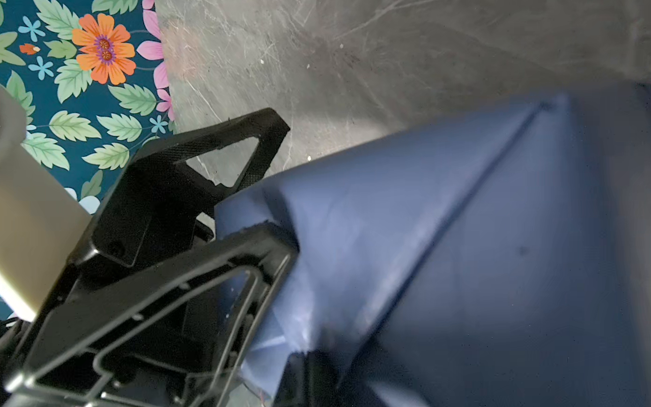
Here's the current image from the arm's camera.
1. What's the difference between how far the spot at pixel x=383, y=0 is and how far the spot at pixel x=74, y=346 is from the camera?
0.110 m
2. What's the difference between how far the spot at pixel x=130, y=74 is and how far the spot at pixel x=185, y=385 is from the camera?
0.430 m
3. What's the difference between how far the spot at pixel x=84, y=11 is and how far the spot at pixel x=41, y=297 is from the camera?
0.363 m
4. Depth of the spot at pixel x=52, y=329 from the viewer?
0.090 m
5. Find the real distance, not the image one, between the spot at pixel x=84, y=11 and the spot at pixel x=52, y=329.
0.598 m
